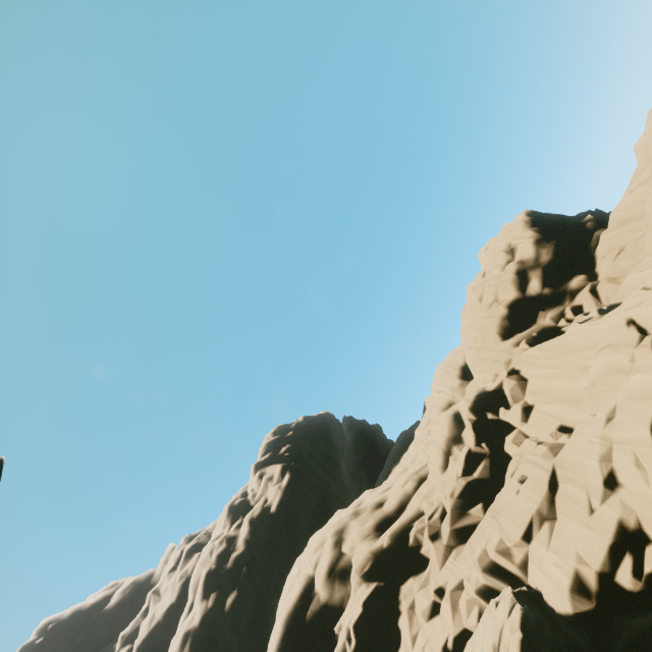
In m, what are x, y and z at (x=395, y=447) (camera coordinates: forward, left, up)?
(45.47, -9.73, -16.98)

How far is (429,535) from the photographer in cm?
1911

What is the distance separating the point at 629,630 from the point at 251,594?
38.9 m

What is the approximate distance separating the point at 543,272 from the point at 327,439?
145 ft

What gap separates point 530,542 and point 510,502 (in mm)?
1888

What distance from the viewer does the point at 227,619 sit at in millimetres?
36531

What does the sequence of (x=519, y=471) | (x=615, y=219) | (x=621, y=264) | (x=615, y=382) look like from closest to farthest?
(x=615, y=382), (x=519, y=471), (x=621, y=264), (x=615, y=219)

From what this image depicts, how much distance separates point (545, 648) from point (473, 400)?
37.5 feet

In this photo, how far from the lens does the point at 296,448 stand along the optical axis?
176 feet

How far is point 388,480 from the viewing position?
30031 millimetres

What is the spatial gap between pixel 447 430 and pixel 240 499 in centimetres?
4103

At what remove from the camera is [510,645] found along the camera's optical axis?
32.7 ft

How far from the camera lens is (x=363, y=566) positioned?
824 inches

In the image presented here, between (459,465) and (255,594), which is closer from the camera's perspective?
(459,465)

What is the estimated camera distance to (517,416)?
18297 millimetres

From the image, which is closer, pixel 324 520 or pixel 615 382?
pixel 615 382

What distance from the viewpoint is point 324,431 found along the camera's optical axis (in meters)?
59.7

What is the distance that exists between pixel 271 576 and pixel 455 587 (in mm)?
30578

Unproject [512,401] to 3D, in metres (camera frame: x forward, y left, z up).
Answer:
(18.92, -10.85, -4.41)

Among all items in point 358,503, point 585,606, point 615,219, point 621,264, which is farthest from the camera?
point 358,503

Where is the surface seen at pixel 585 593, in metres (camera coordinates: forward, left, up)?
(10.34, -8.22, -8.48)

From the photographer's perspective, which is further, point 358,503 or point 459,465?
point 358,503

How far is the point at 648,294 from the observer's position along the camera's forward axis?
12086 millimetres
